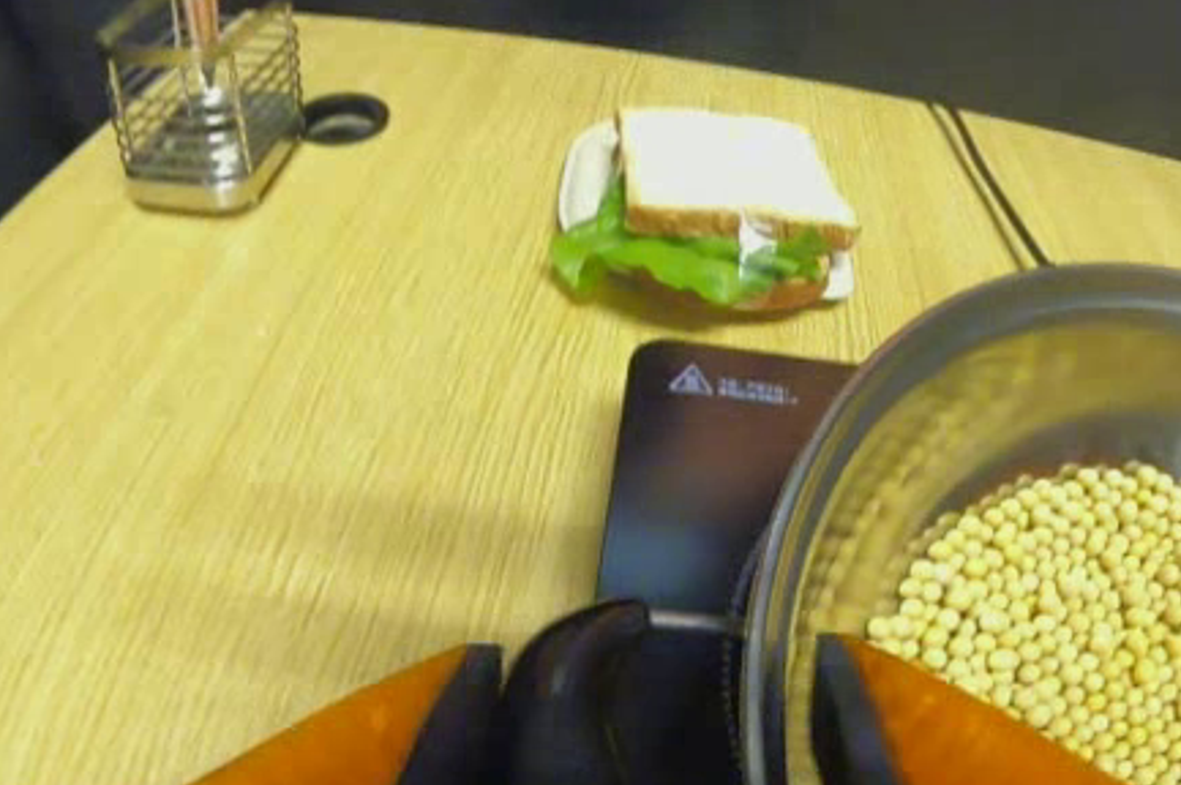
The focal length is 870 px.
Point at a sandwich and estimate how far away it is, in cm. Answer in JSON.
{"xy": [732, 224], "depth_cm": 38.5}
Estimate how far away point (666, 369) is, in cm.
29.6
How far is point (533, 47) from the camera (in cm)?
61.0
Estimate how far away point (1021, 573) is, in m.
0.212
